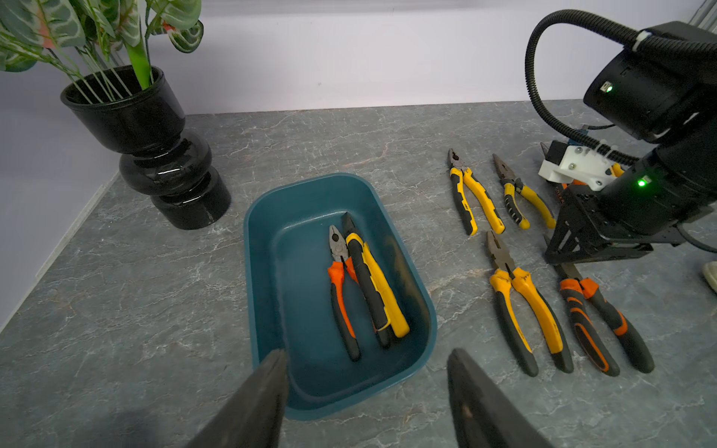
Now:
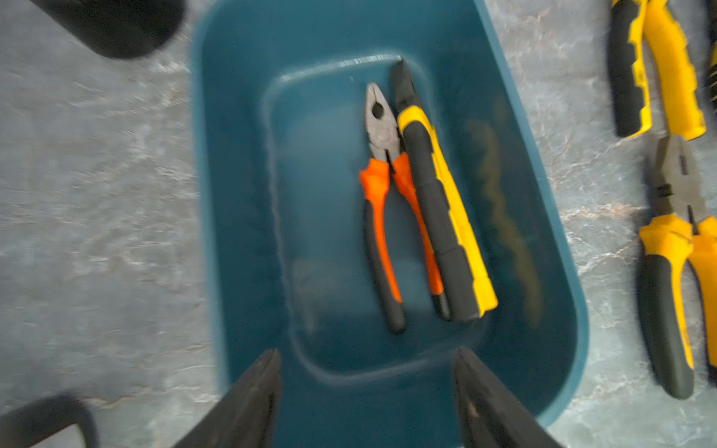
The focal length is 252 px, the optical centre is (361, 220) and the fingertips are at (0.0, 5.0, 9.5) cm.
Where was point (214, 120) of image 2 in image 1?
[252, 249]
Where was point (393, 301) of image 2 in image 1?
[350, 338]
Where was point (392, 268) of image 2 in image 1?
[349, 319]
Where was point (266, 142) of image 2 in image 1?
[274, 261]
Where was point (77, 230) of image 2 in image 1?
[150, 329]
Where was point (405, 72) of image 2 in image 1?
[348, 218]
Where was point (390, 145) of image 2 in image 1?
[343, 253]
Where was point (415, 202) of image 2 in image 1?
[358, 279]
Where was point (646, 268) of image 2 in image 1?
[497, 301]
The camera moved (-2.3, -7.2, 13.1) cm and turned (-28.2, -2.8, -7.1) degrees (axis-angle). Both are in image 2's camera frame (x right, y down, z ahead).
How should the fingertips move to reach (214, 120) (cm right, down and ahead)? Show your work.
In image 1: (252, 249)
Lens distortion: small
Corrected for the turn = (252, 249) rotated by (28.2, 2.8, 7.1) degrees = (264, 107)
Shift in x = 264 − 214 = 50 px
Pixels from centre = 264 − 361 = -97 px
Depth = (focal length × move right − pixels from centre × move ahead) ÷ shift = (252 × (-2.3) − (-97) × 13.1) ÷ 50 = (-579.6 − (-1270.7)) ÷ 50 = 691.1 ÷ 50 = 13.8 cm
Right of the camera ≈ -8.0 cm
Down from the camera ≈ -5.2 cm
From the fingertips = (right, down, depth) − fingertips = (-8.0, -5.2, 13.8) − (0.0, 5.0, 9.5) = (-8.0, -10.2, 4.3) cm
Between the fingers? no
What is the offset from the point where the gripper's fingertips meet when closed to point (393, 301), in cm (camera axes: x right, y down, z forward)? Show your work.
In image 1: (350, 338)
Lens distortion: small
Corrected for the turn = (350, 338) rotated by (28.2, 2.8, 7.1) degrees = (357, 205)
Shift in y = 205 − 301 = -96 px
Pixels from centre = 205 − 220 = -15 px
Depth = (focal length × move down − pixels from centre × move ahead) ÷ shift = (252 × (-7.2) − (-15) × 13.1) ÷ (-96) = (-1814.4 − (-196.5)) ÷ (-96) = -1617.9 ÷ (-96) = 16.9 cm
Right of the camera ≈ 2.1 cm
Down from the camera ≈ 5.0 cm
From the fingertips = (right, down, depth) − fingertips = (2.1, 5.0, 16.9) − (0.0, 5.0, 9.5) = (2.1, 0.0, 7.4) cm
Between the fingers? no
